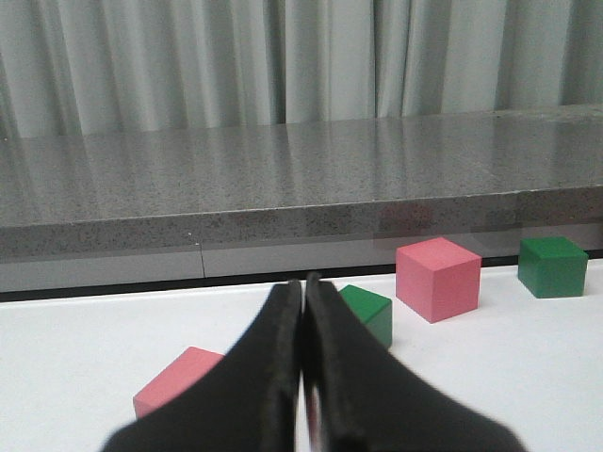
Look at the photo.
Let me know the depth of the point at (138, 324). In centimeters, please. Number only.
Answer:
50.1
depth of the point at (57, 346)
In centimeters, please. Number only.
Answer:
47.2
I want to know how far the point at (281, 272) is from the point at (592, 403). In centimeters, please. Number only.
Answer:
33.9
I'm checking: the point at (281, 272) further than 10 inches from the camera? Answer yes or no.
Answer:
Yes
